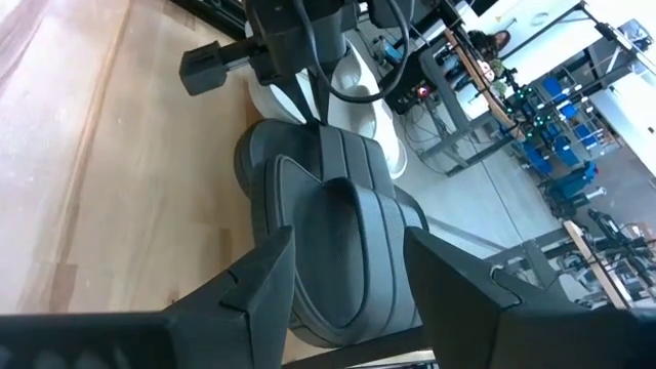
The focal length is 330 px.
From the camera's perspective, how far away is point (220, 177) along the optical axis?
1.065 ft

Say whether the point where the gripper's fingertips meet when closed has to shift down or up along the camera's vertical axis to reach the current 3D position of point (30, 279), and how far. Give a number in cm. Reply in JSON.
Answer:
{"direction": "down", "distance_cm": 3.7}

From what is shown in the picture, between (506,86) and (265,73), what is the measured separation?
3704mm

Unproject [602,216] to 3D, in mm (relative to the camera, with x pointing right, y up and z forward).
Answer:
(2101, -268, 2513)

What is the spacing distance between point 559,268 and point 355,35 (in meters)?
3.217

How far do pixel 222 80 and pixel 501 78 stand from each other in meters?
3.932

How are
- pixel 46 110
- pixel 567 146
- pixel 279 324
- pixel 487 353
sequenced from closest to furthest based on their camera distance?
pixel 487 353 < pixel 279 324 < pixel 46 110 < pixel 567 146

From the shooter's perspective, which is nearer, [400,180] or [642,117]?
[400,180]

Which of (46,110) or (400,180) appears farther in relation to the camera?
(400,180)

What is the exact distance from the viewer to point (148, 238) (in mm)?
246

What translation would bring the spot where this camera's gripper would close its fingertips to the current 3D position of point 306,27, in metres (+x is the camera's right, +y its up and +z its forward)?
(-0.022, 0.112, 0.092)

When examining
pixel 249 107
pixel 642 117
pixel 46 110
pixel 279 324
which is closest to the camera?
pixel 279 324

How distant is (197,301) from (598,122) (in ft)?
18.950

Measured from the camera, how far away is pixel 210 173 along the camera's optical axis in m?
0.319

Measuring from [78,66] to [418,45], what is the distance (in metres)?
4.472

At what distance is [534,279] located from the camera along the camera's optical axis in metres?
2.673

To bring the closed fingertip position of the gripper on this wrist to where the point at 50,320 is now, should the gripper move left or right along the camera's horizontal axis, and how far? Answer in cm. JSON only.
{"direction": "left", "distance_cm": 4.1}

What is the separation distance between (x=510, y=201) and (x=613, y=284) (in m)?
2.815

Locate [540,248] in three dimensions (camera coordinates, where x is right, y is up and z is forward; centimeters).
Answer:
(170.0, -53.1, 262.6)

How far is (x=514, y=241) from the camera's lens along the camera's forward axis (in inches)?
163.11

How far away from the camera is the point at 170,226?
264mm

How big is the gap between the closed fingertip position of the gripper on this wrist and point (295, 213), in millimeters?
92

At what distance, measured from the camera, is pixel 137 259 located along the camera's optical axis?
233 millimetres

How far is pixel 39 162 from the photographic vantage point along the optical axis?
22.2cm

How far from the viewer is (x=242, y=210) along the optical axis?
1.060ft

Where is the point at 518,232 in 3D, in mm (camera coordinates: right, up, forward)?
(2492, -656, 4310)
